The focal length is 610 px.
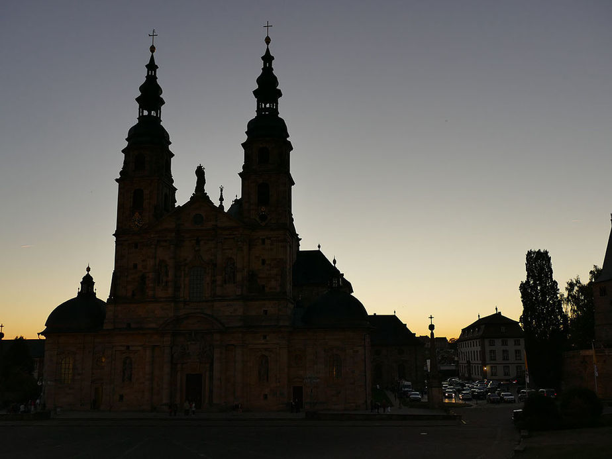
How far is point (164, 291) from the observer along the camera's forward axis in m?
58.1

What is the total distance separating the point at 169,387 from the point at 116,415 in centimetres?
531

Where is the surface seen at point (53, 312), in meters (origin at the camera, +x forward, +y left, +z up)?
(60.44, 25.21, -8.33)

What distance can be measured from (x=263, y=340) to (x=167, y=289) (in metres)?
10.6

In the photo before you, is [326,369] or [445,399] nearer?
[326,369]

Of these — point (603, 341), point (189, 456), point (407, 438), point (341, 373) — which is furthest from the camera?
point (603, 341)

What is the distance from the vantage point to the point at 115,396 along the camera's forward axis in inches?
2223

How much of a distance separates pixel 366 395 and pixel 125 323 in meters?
23.8

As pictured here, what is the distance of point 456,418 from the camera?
44.0 metres

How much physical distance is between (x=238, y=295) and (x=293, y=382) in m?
9.51

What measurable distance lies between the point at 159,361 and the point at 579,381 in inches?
1835

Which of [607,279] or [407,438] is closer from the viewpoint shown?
[407,438]

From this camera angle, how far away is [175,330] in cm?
5634

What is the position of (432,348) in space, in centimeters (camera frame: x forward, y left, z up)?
(5072, -1062, -993)

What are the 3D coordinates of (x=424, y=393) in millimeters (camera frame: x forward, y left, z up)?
(75562, -14746, -20487)

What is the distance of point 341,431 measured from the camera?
38.2 m

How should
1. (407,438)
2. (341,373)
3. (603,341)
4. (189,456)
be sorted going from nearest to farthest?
(189,456)
(407,438)
(341,373)
(603,341)

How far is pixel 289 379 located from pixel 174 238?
57.0ft

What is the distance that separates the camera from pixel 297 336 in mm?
56531

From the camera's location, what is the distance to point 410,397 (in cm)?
6356

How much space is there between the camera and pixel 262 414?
170 ft

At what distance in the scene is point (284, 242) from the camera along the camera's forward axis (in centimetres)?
5800

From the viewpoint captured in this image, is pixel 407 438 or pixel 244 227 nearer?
pixel 407 438
